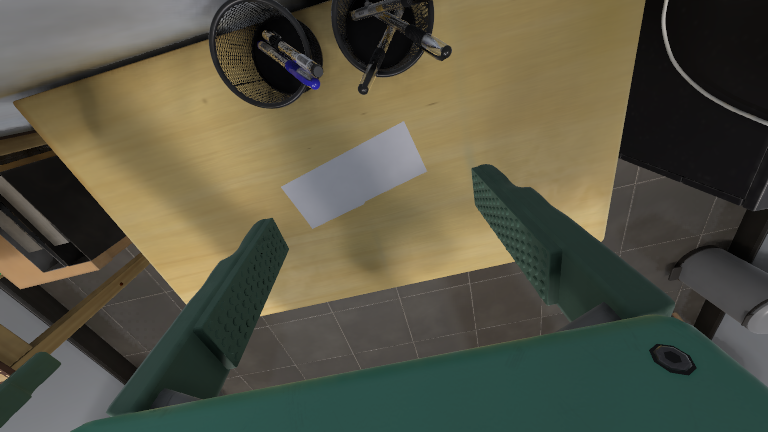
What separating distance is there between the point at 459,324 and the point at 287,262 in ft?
4.904

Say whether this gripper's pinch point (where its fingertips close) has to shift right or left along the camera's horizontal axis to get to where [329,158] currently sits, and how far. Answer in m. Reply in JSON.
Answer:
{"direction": "left", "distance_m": 0.073}

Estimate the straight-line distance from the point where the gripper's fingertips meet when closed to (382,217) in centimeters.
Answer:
29.9

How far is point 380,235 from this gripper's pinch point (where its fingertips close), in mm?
318

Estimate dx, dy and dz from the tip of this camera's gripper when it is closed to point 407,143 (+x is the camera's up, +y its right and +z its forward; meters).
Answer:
(0.100, 0.038, 0.242)

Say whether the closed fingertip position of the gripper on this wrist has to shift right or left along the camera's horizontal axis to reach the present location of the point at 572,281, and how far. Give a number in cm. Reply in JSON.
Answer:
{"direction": "right", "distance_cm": 5.6}

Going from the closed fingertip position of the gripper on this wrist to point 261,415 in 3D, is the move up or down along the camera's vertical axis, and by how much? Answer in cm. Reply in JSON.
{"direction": "down", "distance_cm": 3.4}

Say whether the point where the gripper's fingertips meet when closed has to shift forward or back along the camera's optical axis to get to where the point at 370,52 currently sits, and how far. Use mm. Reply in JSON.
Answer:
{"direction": "forward", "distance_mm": 184}

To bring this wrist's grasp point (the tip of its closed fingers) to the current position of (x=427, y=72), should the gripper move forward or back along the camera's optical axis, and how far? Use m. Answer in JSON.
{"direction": "forward", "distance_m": 0.199}

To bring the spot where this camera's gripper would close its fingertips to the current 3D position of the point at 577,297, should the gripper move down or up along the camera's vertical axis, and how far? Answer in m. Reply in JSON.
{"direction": "down", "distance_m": 0.024}

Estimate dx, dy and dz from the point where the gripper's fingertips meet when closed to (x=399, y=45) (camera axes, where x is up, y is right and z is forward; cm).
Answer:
(20.1, 2.4, 18.2)

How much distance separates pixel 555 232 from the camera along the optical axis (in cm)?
8.0

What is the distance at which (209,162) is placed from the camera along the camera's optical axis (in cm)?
39.1

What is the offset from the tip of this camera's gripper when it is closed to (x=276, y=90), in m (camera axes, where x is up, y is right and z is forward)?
(0.153, -0.128, 0.195)

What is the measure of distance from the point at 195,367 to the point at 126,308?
205.8 cm

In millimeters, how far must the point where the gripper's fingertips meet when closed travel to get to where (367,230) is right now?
312

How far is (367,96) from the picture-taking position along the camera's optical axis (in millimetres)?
356

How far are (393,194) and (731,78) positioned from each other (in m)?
0.745

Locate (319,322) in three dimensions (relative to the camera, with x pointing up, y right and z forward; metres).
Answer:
(-0.637, -0.386, 1.647)

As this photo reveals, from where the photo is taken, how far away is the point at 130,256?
136.6 cm
